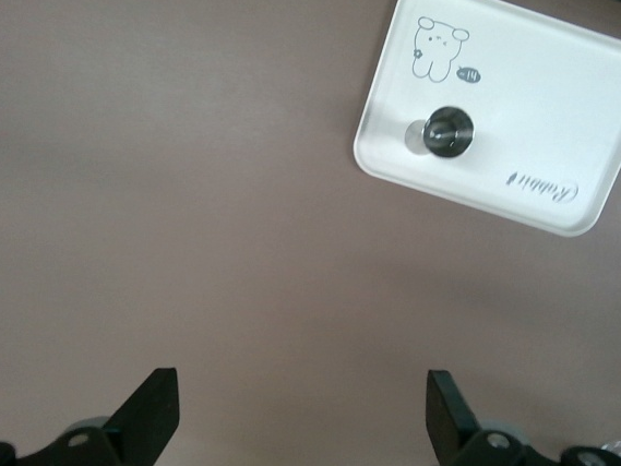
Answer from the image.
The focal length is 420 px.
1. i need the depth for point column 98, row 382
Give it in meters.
0.583
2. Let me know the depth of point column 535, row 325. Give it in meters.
0.535
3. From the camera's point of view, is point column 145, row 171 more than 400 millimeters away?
yep
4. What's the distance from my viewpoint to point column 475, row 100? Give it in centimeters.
48.1
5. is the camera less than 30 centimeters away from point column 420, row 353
nope
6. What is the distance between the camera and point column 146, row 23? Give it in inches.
19.2
